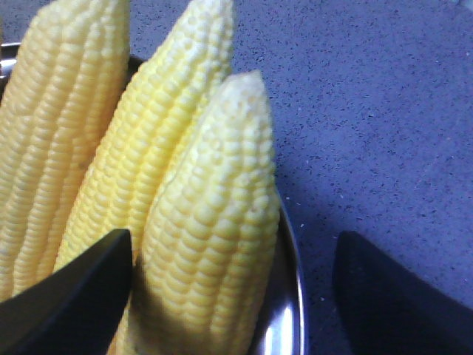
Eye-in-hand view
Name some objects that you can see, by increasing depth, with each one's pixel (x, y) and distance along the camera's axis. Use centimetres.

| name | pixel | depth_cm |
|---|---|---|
| yellow corn cob | [204, 262] | 10.2 |
| yellow corn cob | [148, 127] | 12.5 |
| silver metal bowl | [281, 329] | 13.3 |
| yellow corn cob | [64, 88] | 13.7 |

